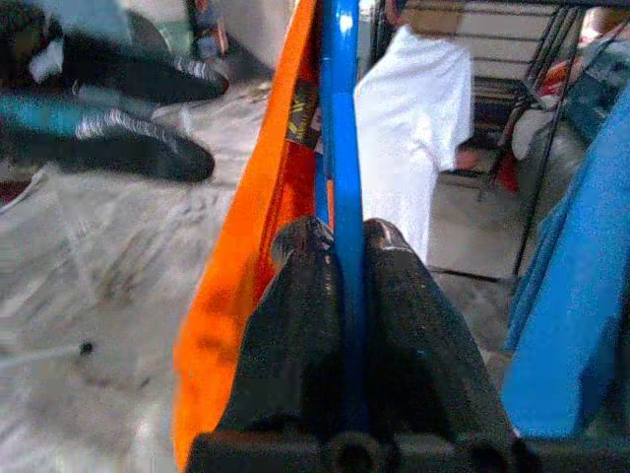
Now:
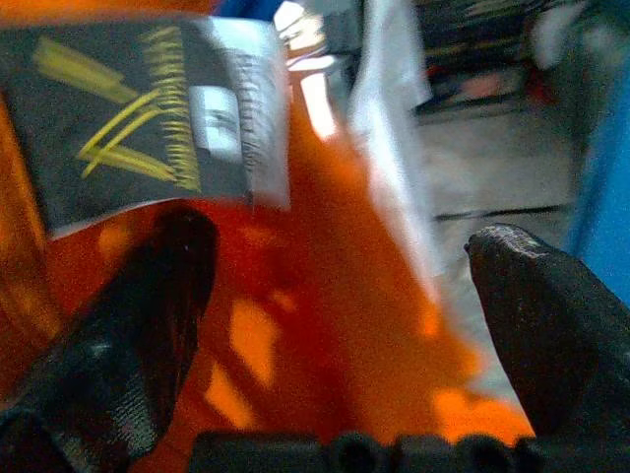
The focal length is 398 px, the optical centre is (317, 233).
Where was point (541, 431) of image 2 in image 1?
on the gripper
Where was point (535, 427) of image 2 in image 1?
on the gripper
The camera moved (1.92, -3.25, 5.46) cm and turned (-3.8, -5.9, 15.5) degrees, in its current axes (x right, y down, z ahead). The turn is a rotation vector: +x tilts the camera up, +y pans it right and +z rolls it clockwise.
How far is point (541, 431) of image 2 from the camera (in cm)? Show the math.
In image 1: it moves with the camera, so can't triangulate
Depth: about 7.1 cm
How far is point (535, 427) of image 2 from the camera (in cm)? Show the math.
In image 1: it moves with the camera, so can't triangulate
Depth: about 7.3 cm
